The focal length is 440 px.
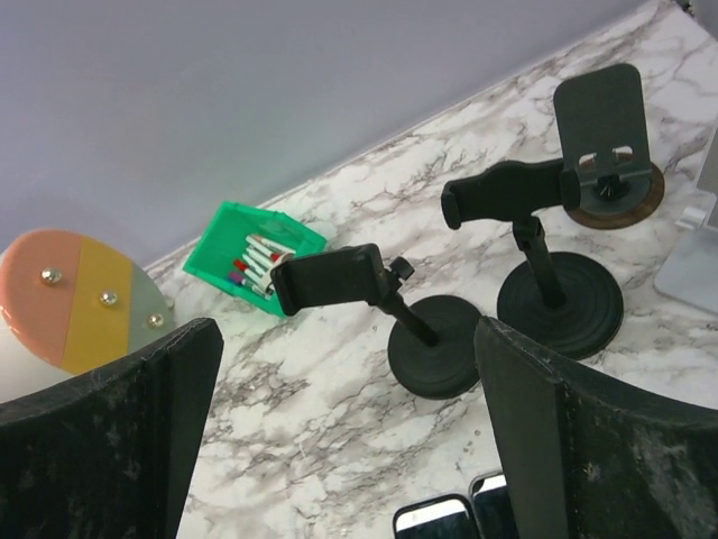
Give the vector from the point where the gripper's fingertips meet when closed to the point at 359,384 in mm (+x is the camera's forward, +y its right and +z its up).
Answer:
(346, 3, -106)

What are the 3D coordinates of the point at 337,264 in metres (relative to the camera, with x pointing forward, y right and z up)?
(0.285, -0.016, 0.005)

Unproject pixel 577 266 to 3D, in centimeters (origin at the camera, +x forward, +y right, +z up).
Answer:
(41.8, 20.5, 0.6)

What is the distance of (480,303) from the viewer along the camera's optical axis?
0.468 meters

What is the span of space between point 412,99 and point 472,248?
257 mm

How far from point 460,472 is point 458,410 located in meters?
0.056

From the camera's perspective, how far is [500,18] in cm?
54.7

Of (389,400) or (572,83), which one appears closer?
(572,83)

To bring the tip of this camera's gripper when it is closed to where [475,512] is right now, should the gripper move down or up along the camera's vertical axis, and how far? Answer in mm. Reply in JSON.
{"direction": "down", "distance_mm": 184}

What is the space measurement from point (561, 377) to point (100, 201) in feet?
2.565

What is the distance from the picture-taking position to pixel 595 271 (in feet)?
1.343

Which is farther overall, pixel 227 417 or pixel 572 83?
pixel 227 417

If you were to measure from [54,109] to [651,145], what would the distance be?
71.7cm

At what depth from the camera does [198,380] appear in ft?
0.424

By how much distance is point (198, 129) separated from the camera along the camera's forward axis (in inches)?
24.42

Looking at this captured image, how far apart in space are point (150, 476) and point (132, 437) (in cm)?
1.4

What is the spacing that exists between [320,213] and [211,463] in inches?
14.49

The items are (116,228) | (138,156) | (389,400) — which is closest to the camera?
(389,400)

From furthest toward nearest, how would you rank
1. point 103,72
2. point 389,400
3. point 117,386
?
point 103,72
point 389,400
point 117,386

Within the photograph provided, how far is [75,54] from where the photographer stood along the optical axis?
514 millimetres

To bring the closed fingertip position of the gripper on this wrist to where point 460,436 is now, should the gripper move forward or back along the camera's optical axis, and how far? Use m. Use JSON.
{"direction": "forward", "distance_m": 0.267}

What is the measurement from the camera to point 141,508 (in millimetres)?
97

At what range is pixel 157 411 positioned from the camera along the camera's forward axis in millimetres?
104

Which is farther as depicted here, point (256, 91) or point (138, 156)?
point (138, 156)

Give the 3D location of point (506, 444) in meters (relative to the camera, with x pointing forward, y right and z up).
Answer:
(0.118, 0.039, -0.046)

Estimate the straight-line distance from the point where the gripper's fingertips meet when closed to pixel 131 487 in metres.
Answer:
0.076

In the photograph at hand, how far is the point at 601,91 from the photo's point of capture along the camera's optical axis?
371mm
